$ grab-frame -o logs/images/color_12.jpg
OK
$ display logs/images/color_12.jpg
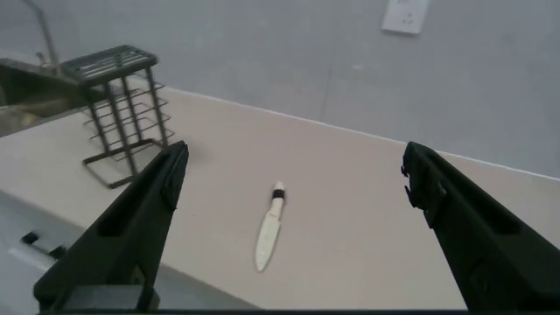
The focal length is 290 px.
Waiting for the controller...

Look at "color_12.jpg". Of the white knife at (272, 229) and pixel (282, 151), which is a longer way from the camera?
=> Pixel (282, 151)
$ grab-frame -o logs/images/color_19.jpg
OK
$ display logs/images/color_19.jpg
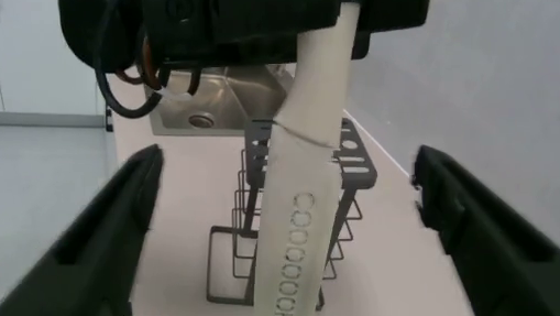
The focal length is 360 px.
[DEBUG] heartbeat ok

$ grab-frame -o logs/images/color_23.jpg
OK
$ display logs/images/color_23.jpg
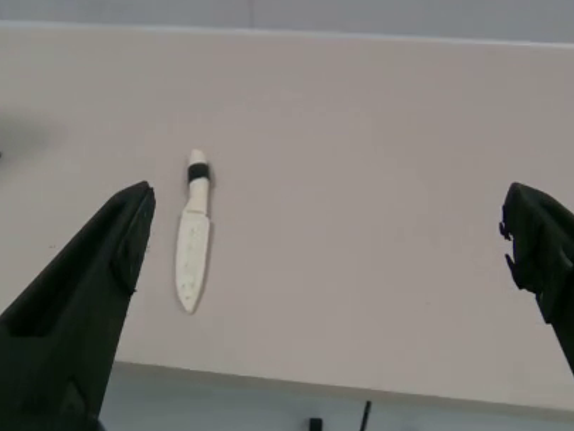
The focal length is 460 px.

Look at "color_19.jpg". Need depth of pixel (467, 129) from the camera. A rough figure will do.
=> Roughly 65 cm
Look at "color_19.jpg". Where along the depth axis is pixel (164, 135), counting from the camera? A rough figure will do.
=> Roughly 65 cm
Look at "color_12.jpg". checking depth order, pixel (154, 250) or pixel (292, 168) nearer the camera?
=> Pixel (154, 250)
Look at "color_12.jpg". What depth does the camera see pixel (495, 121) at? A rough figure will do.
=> Roughly 67 cm
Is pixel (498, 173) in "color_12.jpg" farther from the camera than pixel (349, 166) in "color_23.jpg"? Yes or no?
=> Yes
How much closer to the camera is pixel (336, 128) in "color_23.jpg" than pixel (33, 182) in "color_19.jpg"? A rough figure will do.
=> 93 cm
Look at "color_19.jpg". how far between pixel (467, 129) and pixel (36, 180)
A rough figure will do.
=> Roughly 160 cm
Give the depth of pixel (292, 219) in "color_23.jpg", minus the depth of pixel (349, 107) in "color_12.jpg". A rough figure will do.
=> -36 cm
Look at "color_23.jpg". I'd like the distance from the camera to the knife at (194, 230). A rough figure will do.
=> Roughly 41 cm
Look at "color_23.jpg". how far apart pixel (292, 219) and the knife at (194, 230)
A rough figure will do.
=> Roughly 9 cm
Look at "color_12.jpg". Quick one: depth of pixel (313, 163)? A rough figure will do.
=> Roughly 62 cm
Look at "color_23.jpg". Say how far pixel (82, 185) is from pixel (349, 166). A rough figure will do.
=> Roughly 27 cm
